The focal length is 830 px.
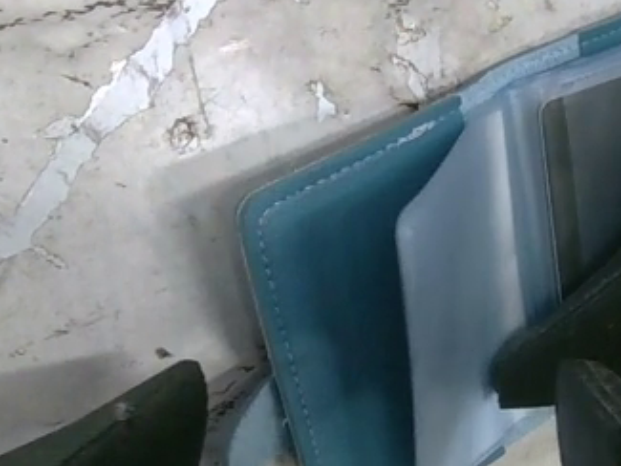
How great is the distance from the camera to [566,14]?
0.20m

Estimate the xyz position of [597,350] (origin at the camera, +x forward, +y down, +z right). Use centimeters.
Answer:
(19.7, 2.9, 7.1)

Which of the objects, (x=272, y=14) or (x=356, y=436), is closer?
(x=272, y=14)

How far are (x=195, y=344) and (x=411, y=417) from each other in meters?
0.06

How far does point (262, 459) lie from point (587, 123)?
109 millimetres

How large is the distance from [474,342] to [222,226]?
70 mm

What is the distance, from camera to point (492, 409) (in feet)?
0.68

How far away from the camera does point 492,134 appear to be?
18.5 cm

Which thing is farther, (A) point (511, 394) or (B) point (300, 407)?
(A) point (511, 394)

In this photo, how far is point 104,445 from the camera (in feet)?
0.34

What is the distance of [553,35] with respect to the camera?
0.20 meters

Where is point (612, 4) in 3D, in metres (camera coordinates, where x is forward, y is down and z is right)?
(0.206, -0.059, 0.077)

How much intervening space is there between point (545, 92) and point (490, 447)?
0.309ft

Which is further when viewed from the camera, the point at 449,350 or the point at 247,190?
the point at 449,350

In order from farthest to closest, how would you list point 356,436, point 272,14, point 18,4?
1. point 356,436
2. point 272,14
3. point 18,4

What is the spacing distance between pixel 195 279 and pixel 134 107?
35mm

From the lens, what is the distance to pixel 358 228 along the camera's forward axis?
0.568 feet

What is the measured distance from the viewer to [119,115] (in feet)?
0.50

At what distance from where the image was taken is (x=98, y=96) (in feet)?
0.49

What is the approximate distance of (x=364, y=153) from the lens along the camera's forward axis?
17.1 cm

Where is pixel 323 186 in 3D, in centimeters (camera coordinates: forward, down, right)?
(16.7, -0.9, 0.3)

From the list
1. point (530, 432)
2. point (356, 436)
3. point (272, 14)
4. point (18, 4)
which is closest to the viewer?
point (18, 4)

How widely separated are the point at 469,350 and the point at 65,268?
0.09 meters
